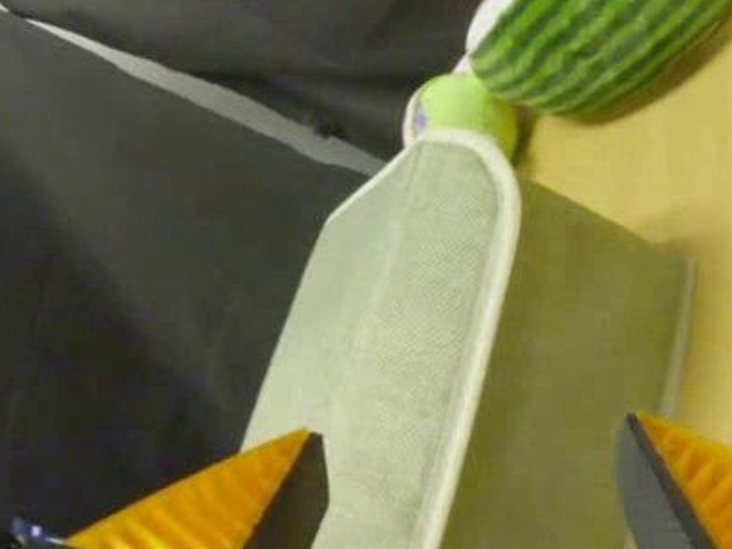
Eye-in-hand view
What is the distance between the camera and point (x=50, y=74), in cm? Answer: 98.2
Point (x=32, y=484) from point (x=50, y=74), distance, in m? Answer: 0.874
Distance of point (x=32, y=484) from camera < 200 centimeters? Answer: Yes.
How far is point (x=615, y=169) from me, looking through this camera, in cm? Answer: 41.0
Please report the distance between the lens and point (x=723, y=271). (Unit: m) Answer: 0.273
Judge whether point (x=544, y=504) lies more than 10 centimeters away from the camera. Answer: Yes.
